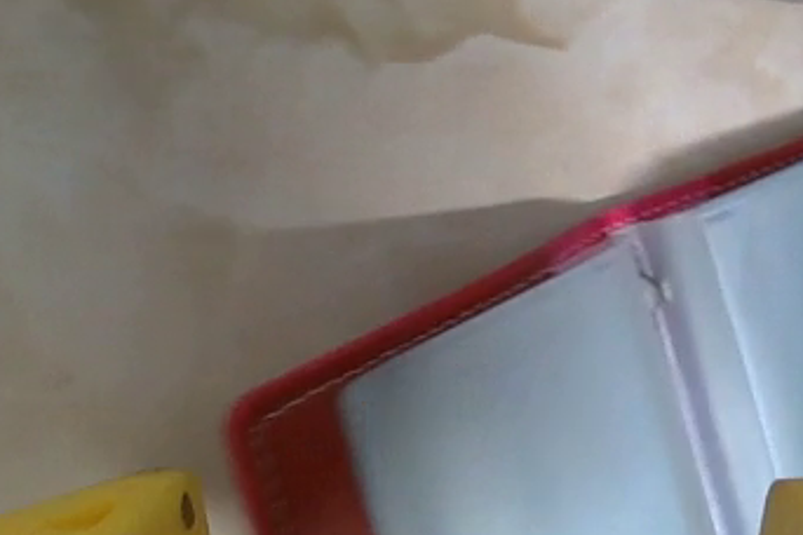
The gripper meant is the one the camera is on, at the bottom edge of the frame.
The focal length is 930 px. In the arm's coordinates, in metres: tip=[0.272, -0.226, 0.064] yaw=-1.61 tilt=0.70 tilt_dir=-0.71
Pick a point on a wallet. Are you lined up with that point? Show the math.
Wallet: pixel (505, 493)
Where the gripper would land if lowered vertically: (338, 440)
Offset right in the image ≈ 0.026 m
Offset up in the image ≈ -0.010 m
Image right, in the arm's axes = (cos(yaw), sin(yaw)) = (cos(-1.61), sin(-1.61)) = (-0.039, -0.999)
Image up, in the arm's axes = (-sin(yaw), cos(yaw)) = (0.999, -0.039)
Move = offset right × image right + offset up × image up = 0.026 × (-0.039, -0.999) + (-0.010) × (0.999, -0.039) = (-0.011, -0.026) m
Goal = tip + move = (0.272, -0.226) + (-0.011, -0.026) = (0.261, -0.252) m
Length of the move = √((-0.011)² + (-0.026)²) = 0.028 m
Lined up (within 0.02 m)? 0.028 ≥ 0.02, so no
